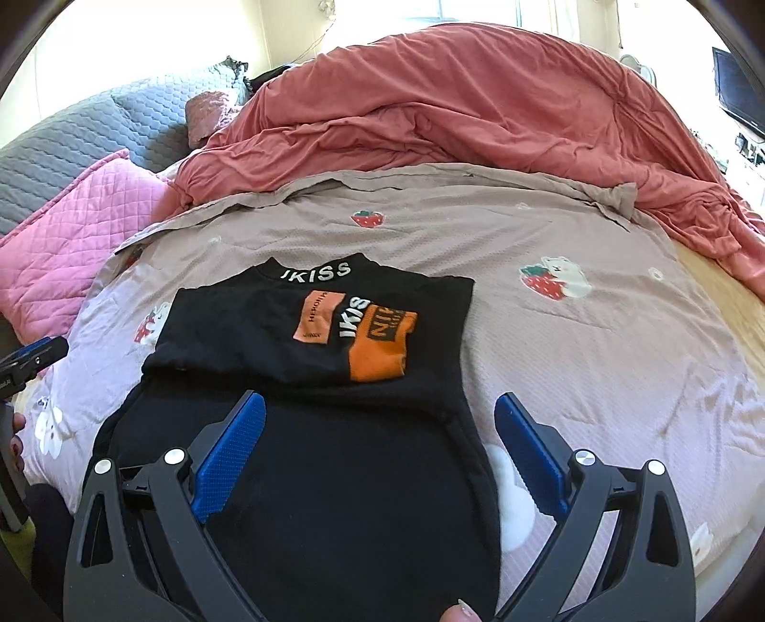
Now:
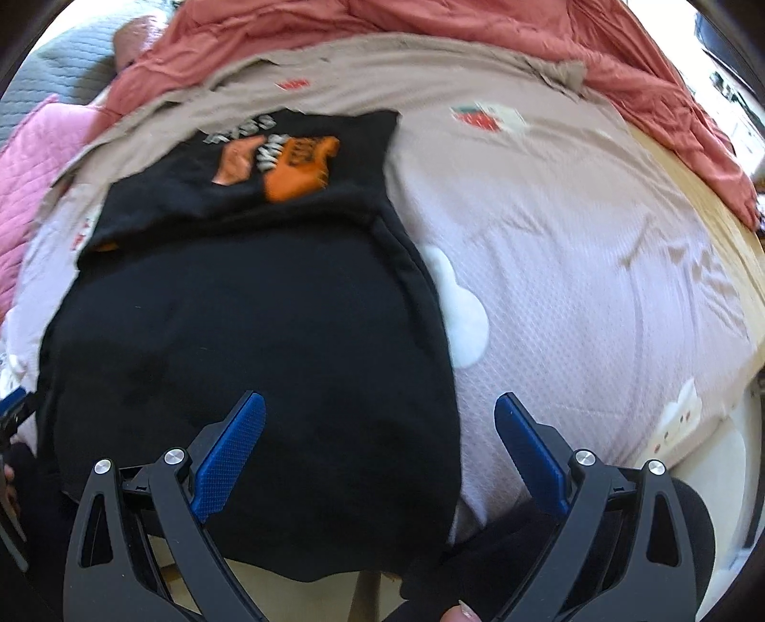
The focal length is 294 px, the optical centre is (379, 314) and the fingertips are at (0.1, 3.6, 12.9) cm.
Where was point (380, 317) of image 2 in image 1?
[449, 515]
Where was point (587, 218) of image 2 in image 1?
[635, 392]
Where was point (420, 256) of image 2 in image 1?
[488, 458]
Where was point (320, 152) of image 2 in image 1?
[400, 332]
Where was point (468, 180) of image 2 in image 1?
[534, 367]
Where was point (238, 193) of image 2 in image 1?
[321, 365]
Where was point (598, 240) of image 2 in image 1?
[641, 415]
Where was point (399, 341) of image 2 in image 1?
[462, 535]
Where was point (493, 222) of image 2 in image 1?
[553, 417]
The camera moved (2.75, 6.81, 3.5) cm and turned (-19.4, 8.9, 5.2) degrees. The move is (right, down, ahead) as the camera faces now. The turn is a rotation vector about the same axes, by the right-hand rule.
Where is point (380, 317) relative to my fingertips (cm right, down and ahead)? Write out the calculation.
Same point in image 1: (449, 515)
Lens distortion: too large to triangulate
Depth ≈ 16.9 cm
Right of the camera = (x - centre x) · depth / focal length = (380 - 379) · 16.9 / 294 = 0.1 cm
Down from the camera = (y - centre y) · depth / focal length = (317 - 314) · 16.9 / 294 = 0.2 cm
Offset = (right, down, depth) - fingertips = (0.1, 0.2, 16.9) - (0.1, 3.6, 12.9) = (0.0, -3.4, 4.0) cm
Would closing now pinch that exact spot? no
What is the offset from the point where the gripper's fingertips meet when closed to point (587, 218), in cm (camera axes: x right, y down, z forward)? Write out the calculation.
Same point in image 1: (635, 392)
Lens distortion: too large to triangulate
Depth ≈ 21.1 cm
Right of the camera ≈ 19.2 cm
Down from the camera ≈ -8.9 cm
Offset = (right, down, depth) - fingertips = (19.2, -8.9, 21.1) - (0.1, 3.6, 12.9) = (19.1, -12.5, 8.2) cm
Would closing now pinch that exact spot? no
